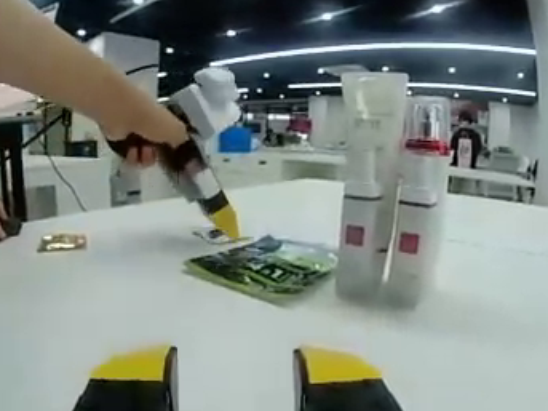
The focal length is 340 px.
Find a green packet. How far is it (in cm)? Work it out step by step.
Location: (277, 271)
Opposite edges: (200, 257), (324, 279)
Size in the image = sqrt((324 - 200)**2 + (279 - 257)**2) = 126 px
Actual size ~ 12.9 cm
Distance = focal length * actual size / size in the image = 340 * 12.9 / 126 = 34.8 cm
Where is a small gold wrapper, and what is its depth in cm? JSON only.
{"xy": [63, 242], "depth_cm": 39.0}
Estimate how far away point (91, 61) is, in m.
0.284
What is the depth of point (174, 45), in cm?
524.6
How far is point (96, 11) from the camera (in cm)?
381.9
